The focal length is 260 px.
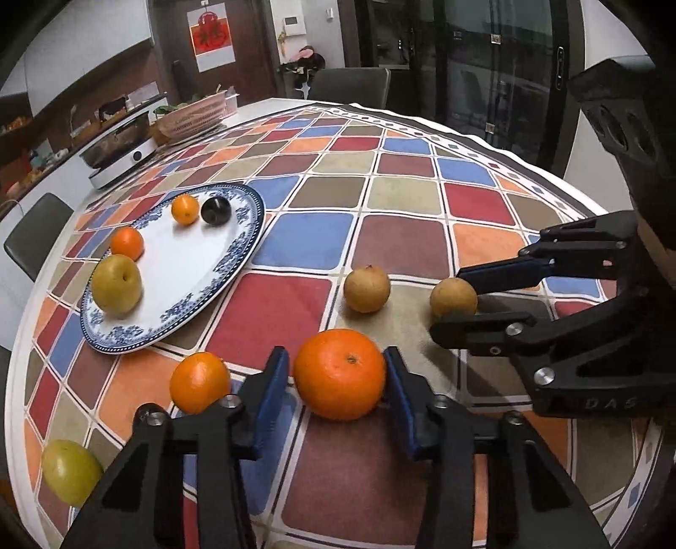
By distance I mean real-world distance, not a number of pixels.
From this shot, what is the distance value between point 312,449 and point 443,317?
0.089 meters

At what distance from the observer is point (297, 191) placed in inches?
9.97

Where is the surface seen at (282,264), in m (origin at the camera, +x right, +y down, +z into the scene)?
(-0.037, -0.016, 0.184)

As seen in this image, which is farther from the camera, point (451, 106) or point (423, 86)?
point (423, 86)

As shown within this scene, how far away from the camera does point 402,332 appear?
0.457 ft

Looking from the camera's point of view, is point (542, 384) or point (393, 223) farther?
point (393, 223)

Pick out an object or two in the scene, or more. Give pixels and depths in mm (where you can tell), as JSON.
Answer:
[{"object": "blue-rimmed plate", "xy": [178, 262], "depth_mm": 199}, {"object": "yellow pear", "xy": [116, 283], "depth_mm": 144}, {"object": "dark plum", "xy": [216, 210], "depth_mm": 213}, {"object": "yellow-green fruit", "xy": [70, 471]}, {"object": "large orange", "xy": [340, 374], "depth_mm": 94}]

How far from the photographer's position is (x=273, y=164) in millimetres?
314

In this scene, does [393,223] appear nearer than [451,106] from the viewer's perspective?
Yes

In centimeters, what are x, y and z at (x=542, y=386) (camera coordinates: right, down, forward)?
(6.4, 3.0, 5.7)

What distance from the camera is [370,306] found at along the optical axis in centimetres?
13.8

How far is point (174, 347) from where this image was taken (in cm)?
14.6

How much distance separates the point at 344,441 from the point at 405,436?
4.4 cm

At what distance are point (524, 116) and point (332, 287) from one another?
131.3 cm

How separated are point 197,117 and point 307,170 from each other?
529mm

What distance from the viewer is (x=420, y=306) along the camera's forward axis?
14.9 cm

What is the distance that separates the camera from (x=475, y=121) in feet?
3.288

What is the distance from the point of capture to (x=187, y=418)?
66mm
